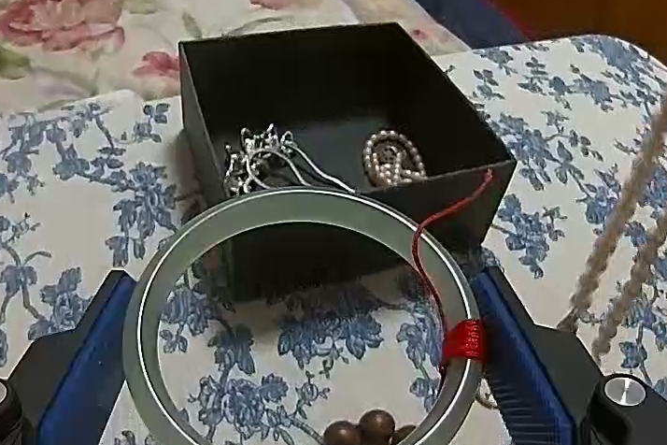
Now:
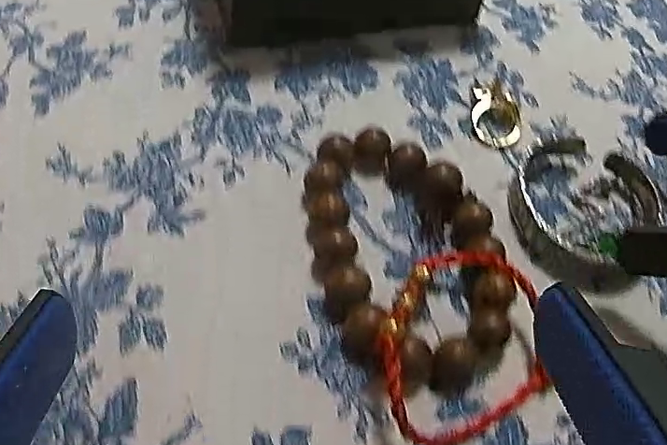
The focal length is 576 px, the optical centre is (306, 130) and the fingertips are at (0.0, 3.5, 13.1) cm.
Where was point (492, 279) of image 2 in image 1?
out of view
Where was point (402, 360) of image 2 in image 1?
out of view
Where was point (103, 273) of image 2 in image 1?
out of view
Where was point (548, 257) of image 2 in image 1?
out of view
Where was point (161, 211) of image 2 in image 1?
out of view
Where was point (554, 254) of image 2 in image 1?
out of view
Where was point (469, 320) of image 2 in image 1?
out of view
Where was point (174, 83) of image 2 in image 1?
[176, 346]
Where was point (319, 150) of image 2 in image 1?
[325, 433]
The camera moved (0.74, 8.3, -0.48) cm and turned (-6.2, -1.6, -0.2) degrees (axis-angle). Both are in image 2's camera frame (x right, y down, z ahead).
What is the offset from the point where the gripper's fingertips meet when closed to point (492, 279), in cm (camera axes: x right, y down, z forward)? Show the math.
In image 1: out of view, so can't triangulate
Estimated depth ≈ 16.3 cm
Right of the camera ≈ 5.6 cm
Down from the camera ≈ 4.5 cm
Offset = (right, down, depth) − fingertips = (5.6, 4.5, 16.3) − (0.0, 3.5, 13.1) = (5.6, 1.0, 3.2) cm
Is that point where the fingertips would close? no
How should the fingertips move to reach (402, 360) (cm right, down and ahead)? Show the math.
In image 1: out of view, so can't triangulate
Estimated depth ≈ 14.5 cm
Right of the camera ≈ 2.6 cm
Down from the camera ≈ 6.2 cm
Offset = (right, down, depth) − fingertips = (2.6, 6.2, 14.5) − (0.0, 3.5, 13.1) = (2.6, 2.7, 1.4) cm
Is that point where the fingertips would close? no
